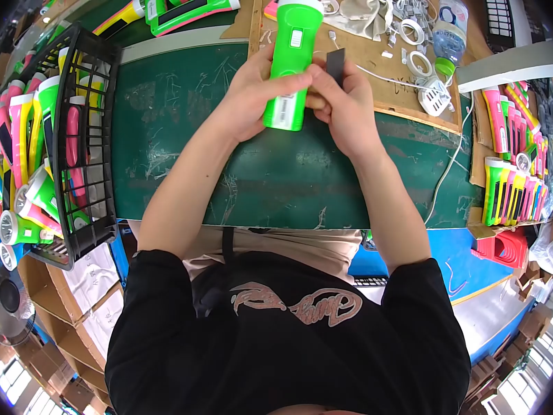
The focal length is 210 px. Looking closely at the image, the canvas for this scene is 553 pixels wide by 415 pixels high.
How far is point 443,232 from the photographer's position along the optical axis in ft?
3.627

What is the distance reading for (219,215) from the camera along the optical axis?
32.3 cm

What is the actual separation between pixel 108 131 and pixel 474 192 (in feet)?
2.540

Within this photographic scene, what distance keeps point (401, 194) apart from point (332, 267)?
0.247 m

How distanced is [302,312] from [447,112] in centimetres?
44.6

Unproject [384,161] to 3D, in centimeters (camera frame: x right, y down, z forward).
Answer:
(13.2, -5.7, 23.2)

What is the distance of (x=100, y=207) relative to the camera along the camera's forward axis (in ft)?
0.916

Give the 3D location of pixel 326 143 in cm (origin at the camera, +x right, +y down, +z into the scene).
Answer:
(7.5, -9.7, 30.6)

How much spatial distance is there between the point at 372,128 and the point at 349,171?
10.8 centimetres

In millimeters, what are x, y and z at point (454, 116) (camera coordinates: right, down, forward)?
(352, -180, 280)

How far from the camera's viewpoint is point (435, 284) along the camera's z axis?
0.232 metres

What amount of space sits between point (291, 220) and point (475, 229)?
0.459 meters

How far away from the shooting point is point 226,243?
441mm

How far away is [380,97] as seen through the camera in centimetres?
28.0

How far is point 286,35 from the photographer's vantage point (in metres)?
0.170

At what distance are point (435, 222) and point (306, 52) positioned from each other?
38.6 cm

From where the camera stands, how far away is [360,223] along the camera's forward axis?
337 millimetres

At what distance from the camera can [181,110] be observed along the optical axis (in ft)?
0.921
